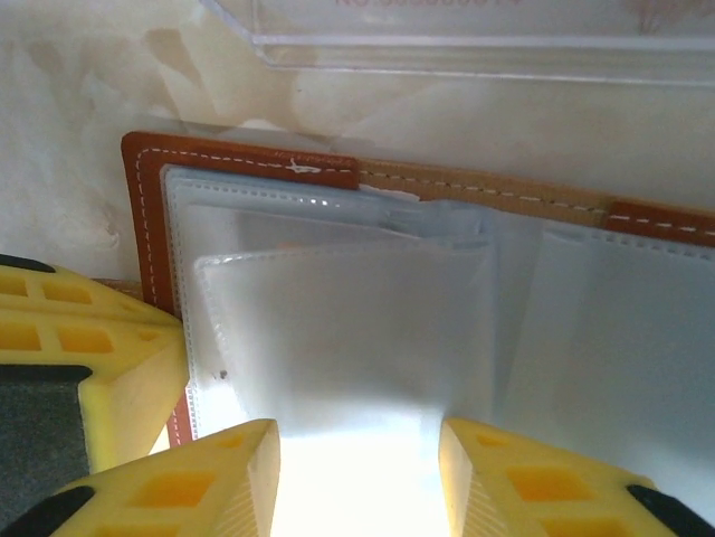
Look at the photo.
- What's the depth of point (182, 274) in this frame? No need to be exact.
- 107 mm
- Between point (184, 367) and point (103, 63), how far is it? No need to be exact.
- 75 mm
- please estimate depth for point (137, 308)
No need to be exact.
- 110 mm
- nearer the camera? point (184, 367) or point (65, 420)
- Point (65, 420)
